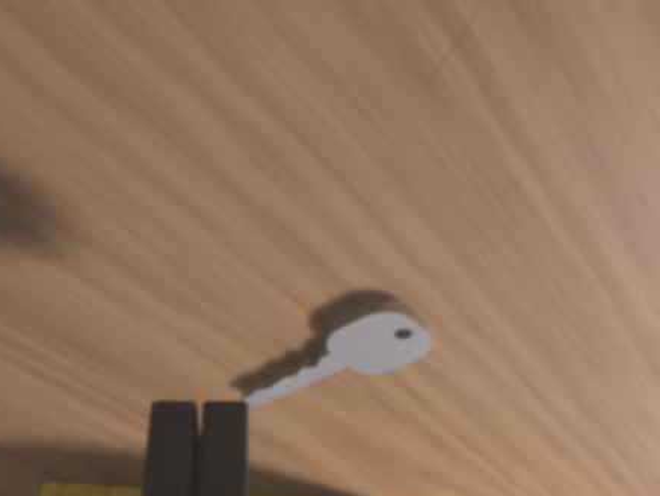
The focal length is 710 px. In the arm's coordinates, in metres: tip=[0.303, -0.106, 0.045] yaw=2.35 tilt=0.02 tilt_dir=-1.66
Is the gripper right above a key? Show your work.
Key: at (355, 348)
Where the gripper would land: (209, 315)
Error right in the image: about 0.033 m
Error up in the image: about -0.007 m
Image right, in the arm's axes = (cos(yaw), sin(yaw)) = (cos(2.35), sin(2.35)) = (-0.703, 0.711)
Image up, in the arm's axes = (-sin(yaw), cos(yaw)) = (-0.711, -0.703)
Move = error right * image right + error up * image up = 0.033 * (-0.703, 0.711) + (-0.007) * (-0.711, -0.703) = (-0.018, 0.028) m
New position = tip + move = (0.303, -0.106) + (-0.018, 0.028) = (0.285, -0.078) m
Length of the move = sqrt((-0.018)^2 + 0.028^2) = 0.033 m
Lined up (within 0.02 m)? 0.033 >= 0.02, so no
